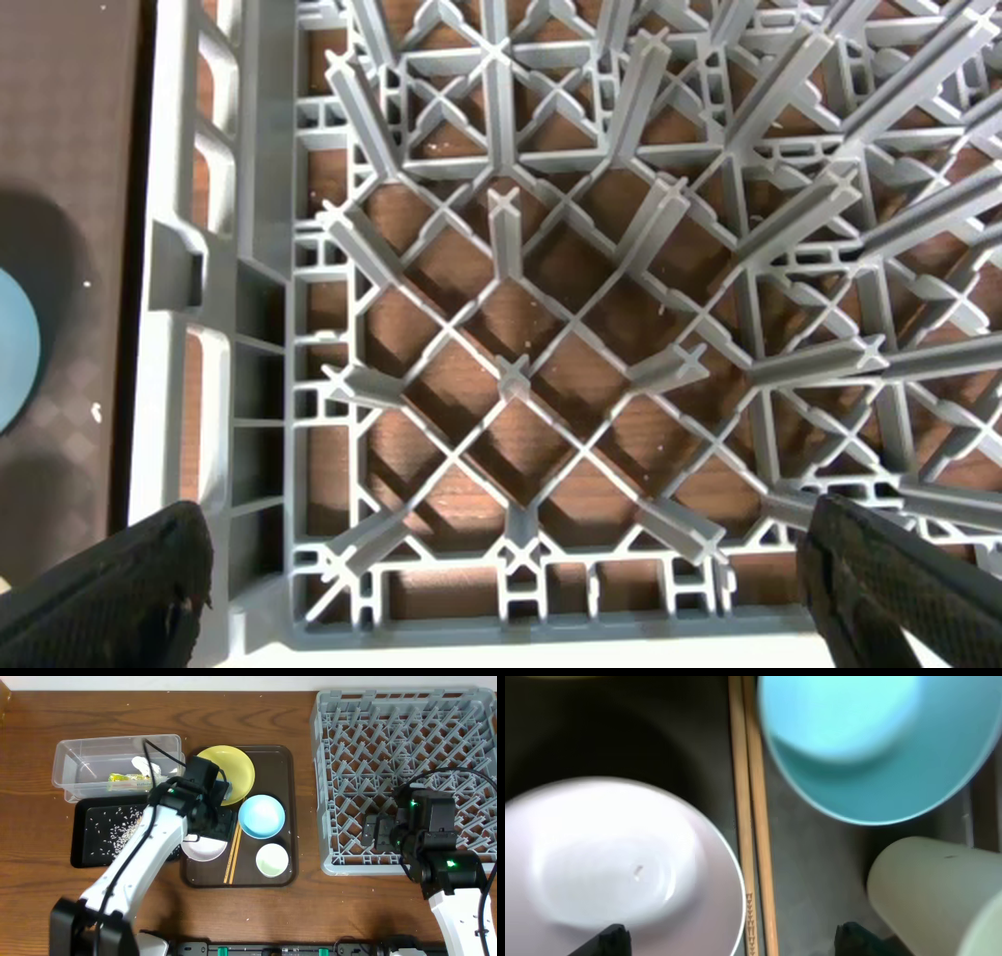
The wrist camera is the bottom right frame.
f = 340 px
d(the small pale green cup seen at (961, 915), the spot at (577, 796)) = 17 cm.
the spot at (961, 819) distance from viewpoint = 24 cm.
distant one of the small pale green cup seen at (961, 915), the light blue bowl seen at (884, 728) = The light blue bowl.
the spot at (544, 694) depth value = 15 cm.
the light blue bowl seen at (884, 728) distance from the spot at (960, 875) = 9 cm.
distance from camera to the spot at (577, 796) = 14 cm.
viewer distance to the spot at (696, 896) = 19 cm.
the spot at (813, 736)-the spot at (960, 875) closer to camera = The spot at (960, 875).
